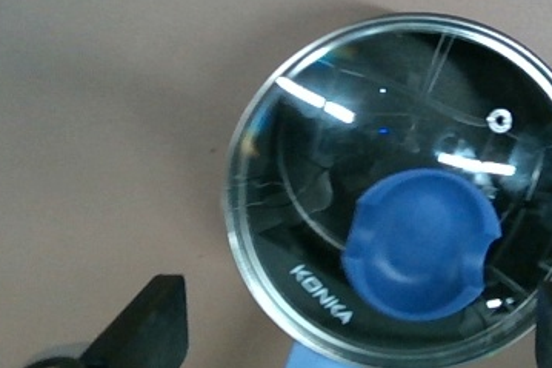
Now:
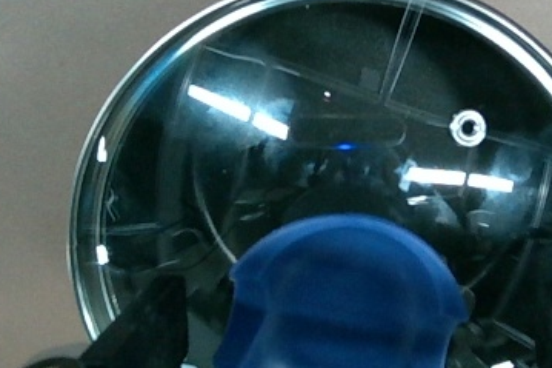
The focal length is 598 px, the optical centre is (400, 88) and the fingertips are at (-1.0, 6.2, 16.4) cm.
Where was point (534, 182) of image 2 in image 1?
[529, 168]
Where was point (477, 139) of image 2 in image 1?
[505, 128]
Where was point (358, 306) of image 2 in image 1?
[432, 228]
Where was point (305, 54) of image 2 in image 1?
[370, 62]
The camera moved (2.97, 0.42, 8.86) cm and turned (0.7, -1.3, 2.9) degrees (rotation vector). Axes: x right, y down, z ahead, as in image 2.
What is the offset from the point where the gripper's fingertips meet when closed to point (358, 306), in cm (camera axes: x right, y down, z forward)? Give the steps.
Match in image 1: (432, 228)
Lens distortion: small
Without the rotation = (432, 228) rotated by (-0.7, 1.3, -2.9) degrees = (453, 234)
Parallax in x = 453 - 358 = 95 px
Pixels from centre = 453 - 400 = 53 px
Depth = (focal length · move right - pixels from centre · move ahead) / parallax = (598 · 2.97 - 53 · 8.86) / 95 = (1776.06 - 469.58) / 95 = 1306.48 / 95 = 13.8 cm
Right of the camera = (x - centre x) · depth / focal length = (358 - 400) · 13.8 / 598 = -1.0 cm
Down from the camera = (y - centre y) · depth / focal length = (306 - 88) · 13.8 / 598 = 5.0 cm
From the fingertips = (right, down, depth) - fingertips = (-1.0, 5.0, 13.8) - (-1.0, 6.2, 16.4) = (0.0, -1.2, -2.6) cm
If I closed now, would that point be between the fingertips? maybe
